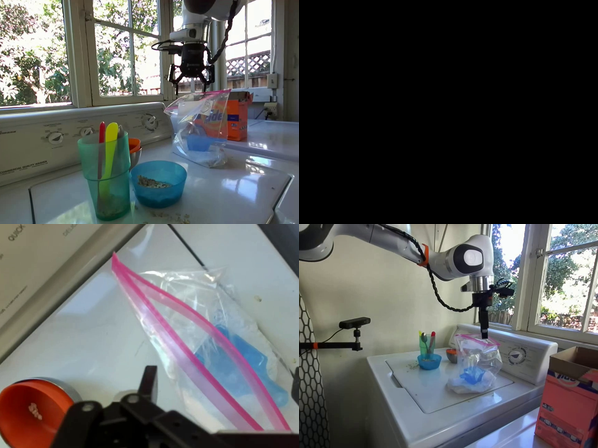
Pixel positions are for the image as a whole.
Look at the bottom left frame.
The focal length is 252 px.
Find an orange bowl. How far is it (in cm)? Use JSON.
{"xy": [18, 427], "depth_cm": 37.3}
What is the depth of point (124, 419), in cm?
11.1
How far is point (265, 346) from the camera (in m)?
0.356
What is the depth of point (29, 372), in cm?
39.0
